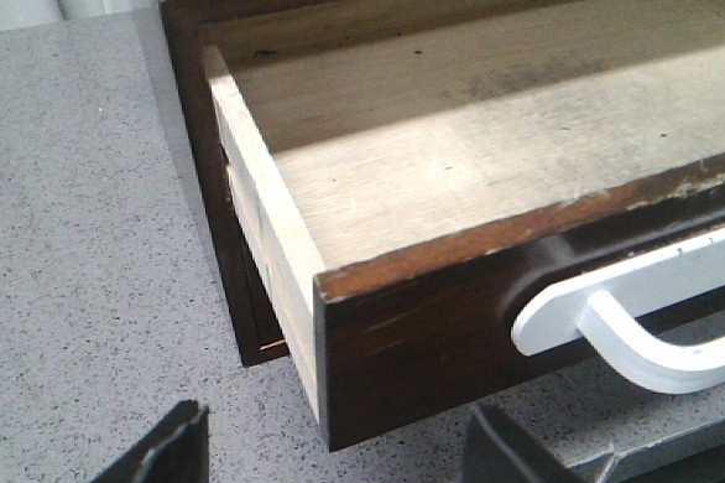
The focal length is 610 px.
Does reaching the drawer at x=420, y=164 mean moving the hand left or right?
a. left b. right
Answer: b
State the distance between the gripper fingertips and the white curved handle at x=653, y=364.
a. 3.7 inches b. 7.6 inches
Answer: a
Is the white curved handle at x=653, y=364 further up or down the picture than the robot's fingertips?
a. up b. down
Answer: a
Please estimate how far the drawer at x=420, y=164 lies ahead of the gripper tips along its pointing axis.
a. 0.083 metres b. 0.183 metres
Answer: b
